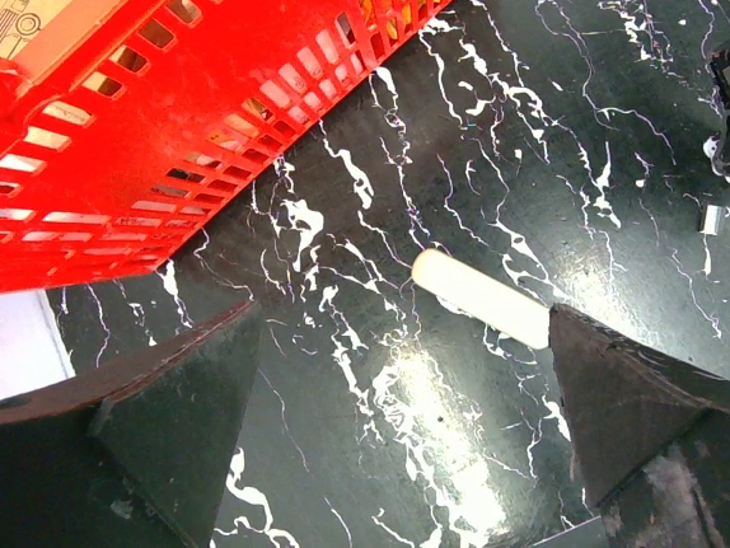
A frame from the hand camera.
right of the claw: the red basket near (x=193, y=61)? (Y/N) N.
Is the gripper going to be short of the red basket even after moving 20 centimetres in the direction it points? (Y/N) N.
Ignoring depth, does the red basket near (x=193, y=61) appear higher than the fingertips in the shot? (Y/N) Y.
